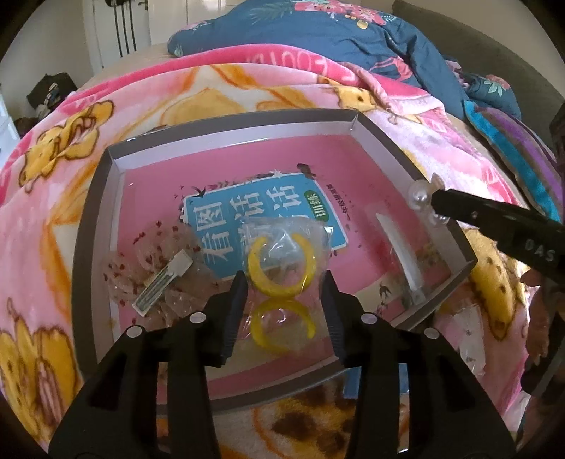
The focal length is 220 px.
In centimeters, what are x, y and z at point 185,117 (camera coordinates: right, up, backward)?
(-13.4, 14.9, -25.5)

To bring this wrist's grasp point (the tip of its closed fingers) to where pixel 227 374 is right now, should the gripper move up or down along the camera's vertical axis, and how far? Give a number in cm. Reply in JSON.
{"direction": "down", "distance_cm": 5.7}

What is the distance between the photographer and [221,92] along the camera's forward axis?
0.304 meters

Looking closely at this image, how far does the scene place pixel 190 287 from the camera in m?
0.114

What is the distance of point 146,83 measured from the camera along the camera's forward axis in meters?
0.286

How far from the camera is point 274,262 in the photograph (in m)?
0.108

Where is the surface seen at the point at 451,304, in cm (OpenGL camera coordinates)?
(15.9, -7.5, -14.8)

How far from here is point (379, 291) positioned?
151 millimetres

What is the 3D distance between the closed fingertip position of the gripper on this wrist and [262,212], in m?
0.066

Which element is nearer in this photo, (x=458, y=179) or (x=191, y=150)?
(x=191, y=150)

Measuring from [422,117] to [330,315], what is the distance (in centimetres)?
47.6

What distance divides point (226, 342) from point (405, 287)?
0.150 m

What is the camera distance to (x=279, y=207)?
18.1cm

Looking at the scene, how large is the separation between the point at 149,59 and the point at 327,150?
0.884 metres

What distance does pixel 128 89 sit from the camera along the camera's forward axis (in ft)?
0.905

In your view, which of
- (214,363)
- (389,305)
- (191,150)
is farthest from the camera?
(191,150)

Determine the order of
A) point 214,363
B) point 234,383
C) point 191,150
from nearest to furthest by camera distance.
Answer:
1. point 214,363
2. point 234,383
3. point 191,150

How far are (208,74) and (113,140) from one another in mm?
204

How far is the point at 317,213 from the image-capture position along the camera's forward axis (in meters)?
0.182

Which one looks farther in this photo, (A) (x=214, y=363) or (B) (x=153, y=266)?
(B) (x=153, y=266)

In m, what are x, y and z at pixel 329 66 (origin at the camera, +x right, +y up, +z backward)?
(0.091, 0.306, -0.331)

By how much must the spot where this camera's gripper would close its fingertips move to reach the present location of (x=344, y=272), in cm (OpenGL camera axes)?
(4.7, -0.1, -2.7)

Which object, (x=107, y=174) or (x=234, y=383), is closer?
(x=234, y=383)

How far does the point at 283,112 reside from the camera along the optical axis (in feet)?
0.716

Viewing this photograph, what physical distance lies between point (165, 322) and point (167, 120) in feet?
0.871

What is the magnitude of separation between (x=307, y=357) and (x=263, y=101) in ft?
1.056

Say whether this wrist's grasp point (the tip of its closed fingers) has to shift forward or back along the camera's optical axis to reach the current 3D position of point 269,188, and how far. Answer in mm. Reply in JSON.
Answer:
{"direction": "forward", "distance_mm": 61}
